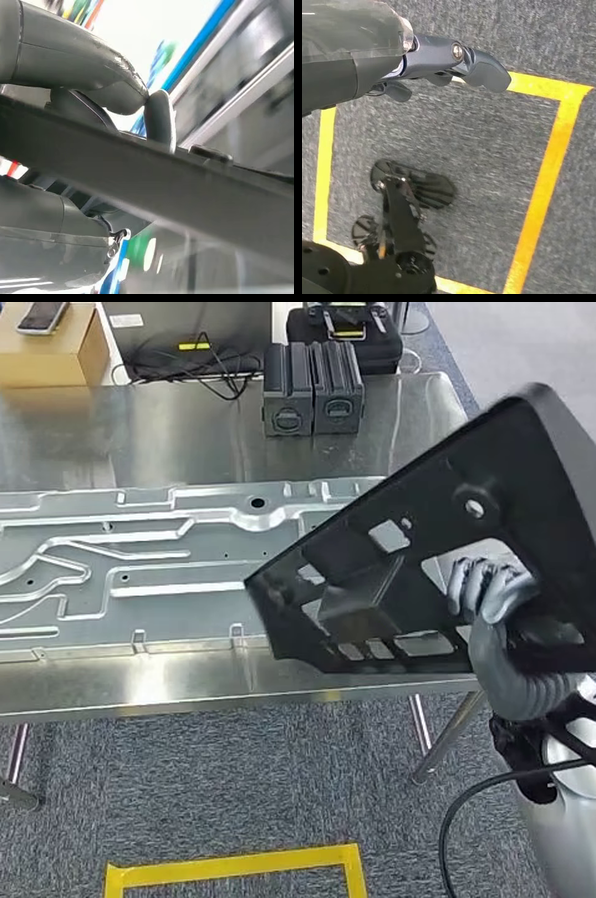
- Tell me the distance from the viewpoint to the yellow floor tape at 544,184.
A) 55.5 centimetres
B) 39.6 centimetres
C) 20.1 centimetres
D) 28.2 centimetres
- B)
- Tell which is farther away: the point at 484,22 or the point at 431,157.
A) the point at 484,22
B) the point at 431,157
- B)
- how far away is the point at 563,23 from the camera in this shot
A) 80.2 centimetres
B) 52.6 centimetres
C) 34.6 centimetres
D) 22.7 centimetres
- C)
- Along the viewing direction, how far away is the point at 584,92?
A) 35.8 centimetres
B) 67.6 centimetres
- A)
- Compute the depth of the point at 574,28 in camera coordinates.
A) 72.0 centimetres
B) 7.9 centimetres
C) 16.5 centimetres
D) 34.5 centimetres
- D)
